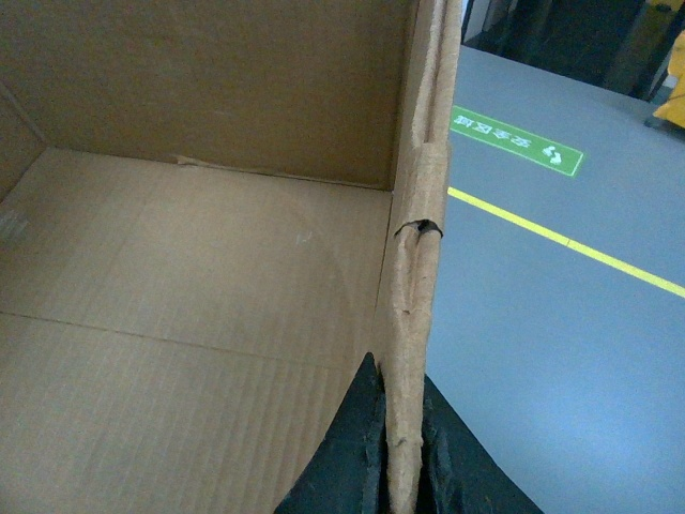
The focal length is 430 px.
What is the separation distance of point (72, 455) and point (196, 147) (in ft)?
0.69

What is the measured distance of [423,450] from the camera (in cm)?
7.0

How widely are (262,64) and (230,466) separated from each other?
0.730 ft

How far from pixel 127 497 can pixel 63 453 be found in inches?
1.82

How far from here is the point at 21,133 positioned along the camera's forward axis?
31.7 centimetres

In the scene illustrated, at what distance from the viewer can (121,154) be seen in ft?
1.10

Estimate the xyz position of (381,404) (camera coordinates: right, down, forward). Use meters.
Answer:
(0.006, 0.025, 0.078)

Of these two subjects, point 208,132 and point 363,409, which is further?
point 208,132

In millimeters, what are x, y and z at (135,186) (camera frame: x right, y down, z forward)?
(-163, -60, 324)

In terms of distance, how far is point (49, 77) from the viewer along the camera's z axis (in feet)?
0.90

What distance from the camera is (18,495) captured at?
22.1cm

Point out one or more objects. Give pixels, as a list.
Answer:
- green sign [513,140]

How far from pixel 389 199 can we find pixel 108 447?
0.23 metres

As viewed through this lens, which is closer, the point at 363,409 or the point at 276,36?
the point at 363,409

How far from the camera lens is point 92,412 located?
0.792 ft

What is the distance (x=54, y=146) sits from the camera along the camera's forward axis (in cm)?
34.0

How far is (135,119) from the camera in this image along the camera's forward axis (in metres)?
0.30

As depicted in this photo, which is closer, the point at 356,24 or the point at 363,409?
the point at 363,409
